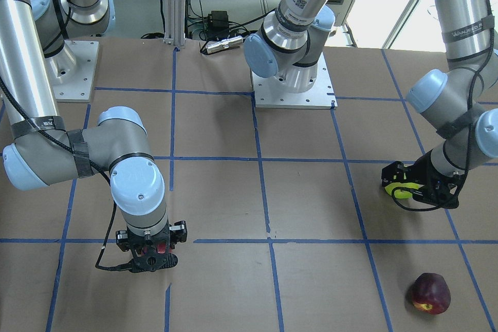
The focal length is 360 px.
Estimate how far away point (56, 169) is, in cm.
55.4
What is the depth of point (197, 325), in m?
0.76
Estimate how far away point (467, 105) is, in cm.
63.1
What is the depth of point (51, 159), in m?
0.55
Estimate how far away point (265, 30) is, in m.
0.86
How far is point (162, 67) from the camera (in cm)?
114.4
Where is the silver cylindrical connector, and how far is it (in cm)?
(229, 43), 117.5 cm
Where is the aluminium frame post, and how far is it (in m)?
(174, 10), 1.091 m
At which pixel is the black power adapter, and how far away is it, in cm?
(217, 28), 225.6 cm
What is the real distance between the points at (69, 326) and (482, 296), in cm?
92.6
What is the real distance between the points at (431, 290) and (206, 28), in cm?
198.1
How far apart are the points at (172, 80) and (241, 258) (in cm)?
59.4
